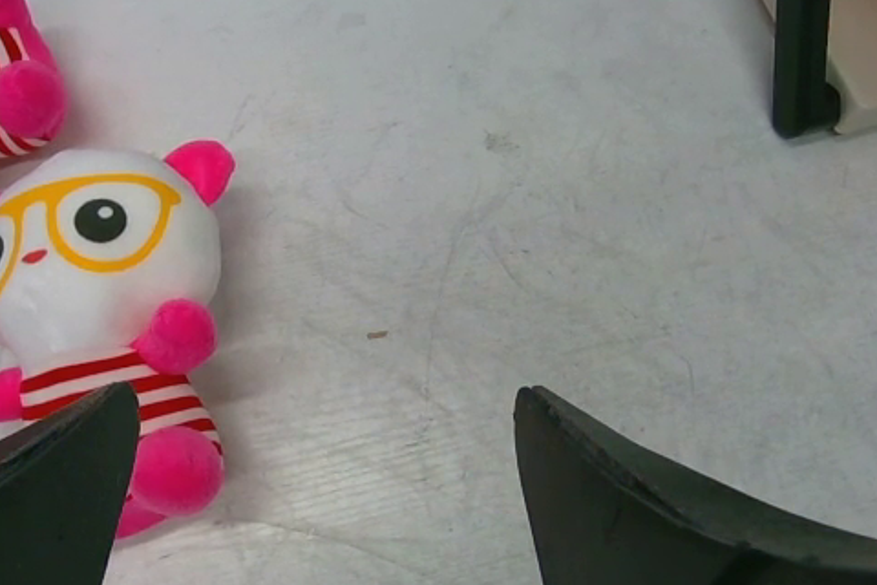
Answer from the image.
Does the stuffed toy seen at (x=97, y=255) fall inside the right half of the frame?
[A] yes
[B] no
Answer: B
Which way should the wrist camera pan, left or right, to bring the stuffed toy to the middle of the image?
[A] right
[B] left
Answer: B
